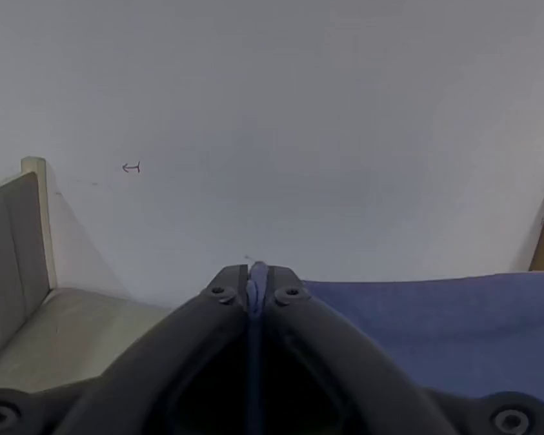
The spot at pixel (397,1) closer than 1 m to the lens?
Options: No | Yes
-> Yes
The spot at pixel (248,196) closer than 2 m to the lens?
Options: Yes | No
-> Yes
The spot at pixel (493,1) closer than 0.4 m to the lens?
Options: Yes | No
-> No
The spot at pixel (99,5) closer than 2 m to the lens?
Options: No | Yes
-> Yes
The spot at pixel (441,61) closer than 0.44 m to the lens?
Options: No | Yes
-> No
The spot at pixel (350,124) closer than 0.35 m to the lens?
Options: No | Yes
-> No
